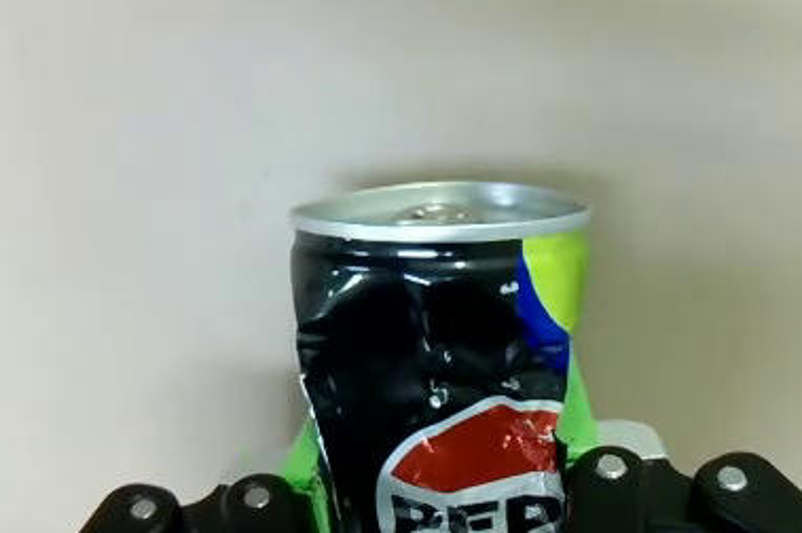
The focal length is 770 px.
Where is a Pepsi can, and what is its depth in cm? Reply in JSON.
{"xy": [436, 292], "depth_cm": 11.5}
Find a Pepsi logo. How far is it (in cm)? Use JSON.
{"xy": [470, 500], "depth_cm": 11.5}
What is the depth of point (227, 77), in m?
0.159
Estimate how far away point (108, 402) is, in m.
0.171
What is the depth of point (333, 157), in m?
0.160
